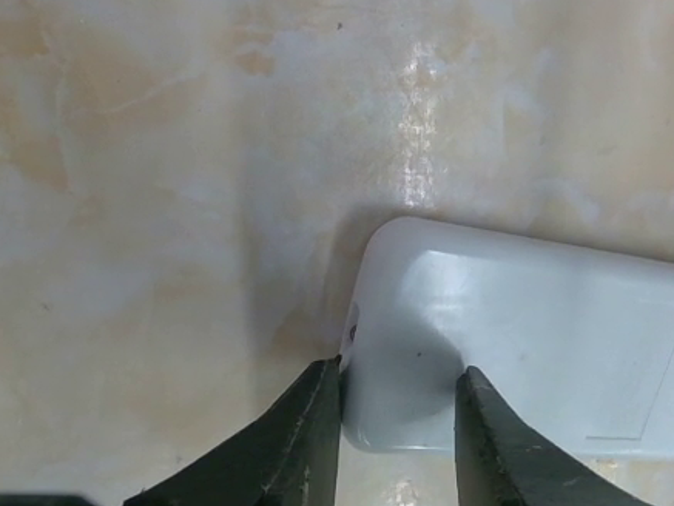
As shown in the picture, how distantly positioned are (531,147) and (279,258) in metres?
0.064

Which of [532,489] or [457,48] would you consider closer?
[532,489]

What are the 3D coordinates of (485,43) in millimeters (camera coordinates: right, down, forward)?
(32, -45, 144)

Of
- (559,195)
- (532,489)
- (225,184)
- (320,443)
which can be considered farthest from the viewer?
(559,195)

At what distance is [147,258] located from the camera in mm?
138

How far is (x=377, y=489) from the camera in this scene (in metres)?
0.171

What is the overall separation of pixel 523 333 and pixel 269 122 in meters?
0.072

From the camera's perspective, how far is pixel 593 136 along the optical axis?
158 millimetres

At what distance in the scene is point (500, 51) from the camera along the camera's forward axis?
0.145 metres

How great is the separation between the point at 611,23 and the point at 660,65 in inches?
0.71

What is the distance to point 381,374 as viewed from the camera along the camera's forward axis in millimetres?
141

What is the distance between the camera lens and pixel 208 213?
0.454 feet

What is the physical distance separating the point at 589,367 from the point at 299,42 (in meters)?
0.099

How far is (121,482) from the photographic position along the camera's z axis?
0.493 ft

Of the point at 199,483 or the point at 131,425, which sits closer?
the point at 199,483

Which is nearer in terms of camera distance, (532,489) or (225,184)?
(532,489)

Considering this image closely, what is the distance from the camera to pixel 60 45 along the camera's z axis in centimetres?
12.3

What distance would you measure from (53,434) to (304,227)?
2.70 inches

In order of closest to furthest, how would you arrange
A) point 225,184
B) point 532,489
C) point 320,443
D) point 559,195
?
point 532,489 < point 320,443 < point 225,184 < point 559,195

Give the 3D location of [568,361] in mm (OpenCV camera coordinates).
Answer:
(55, 26, 153)

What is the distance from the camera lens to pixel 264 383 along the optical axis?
6.02 inches

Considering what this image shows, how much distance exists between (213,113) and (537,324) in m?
0.083

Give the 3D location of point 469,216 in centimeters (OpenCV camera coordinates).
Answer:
(3.1, -0.8, 15.5)
